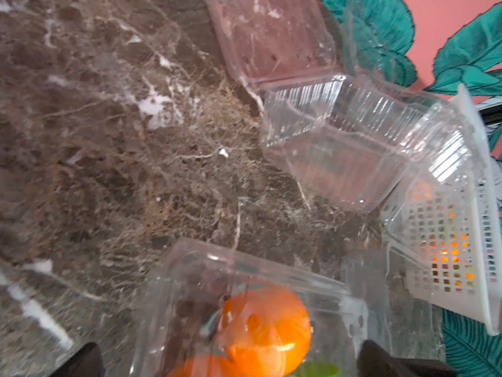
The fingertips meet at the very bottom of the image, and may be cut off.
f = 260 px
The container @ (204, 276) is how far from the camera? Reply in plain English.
Measured from the camera, the container @ (204, 276) is 19.2 centimetres away.
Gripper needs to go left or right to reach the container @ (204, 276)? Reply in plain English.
Measured against the claw, the container @ (204, 276) lies left.
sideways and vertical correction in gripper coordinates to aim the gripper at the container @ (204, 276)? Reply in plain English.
In the gripper's own frame, pointing the fingers straight at the container @ (204, 276) calls for a shift of 1.7 centimetres to the left and 4.1 centimetres down.
